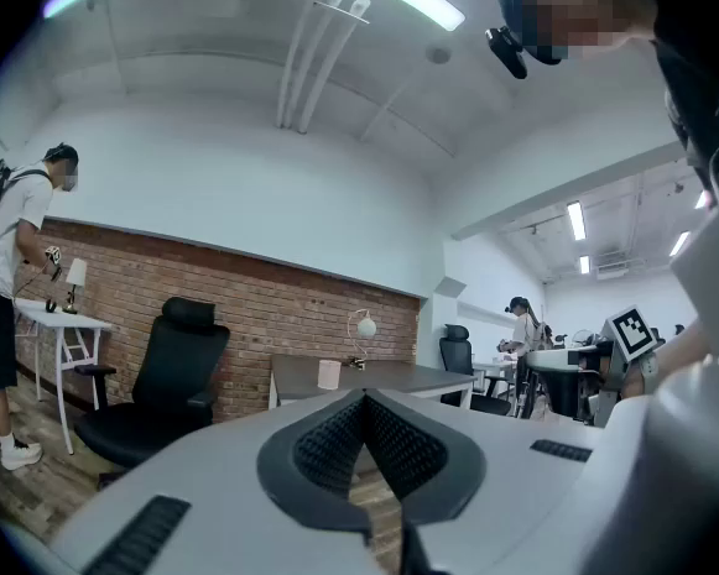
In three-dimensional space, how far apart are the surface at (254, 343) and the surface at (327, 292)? 0.69 meters
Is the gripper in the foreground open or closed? Closed or nearly closed.
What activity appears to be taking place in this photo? People appear to be using hand-held gripper devices at desks in an office-like room, possibly to record demonstrations.
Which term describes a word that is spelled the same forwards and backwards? Such a word is called a palindrome.
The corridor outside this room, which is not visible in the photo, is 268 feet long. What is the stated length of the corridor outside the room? The corridor is stated to be 268 feet long.
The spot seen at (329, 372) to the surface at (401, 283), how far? 1.25 meters
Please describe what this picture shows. A wide-angle view over a gripper with dark textured fingers shows a room with a white and brick wall, desks, lamps, black office chairs and several people.
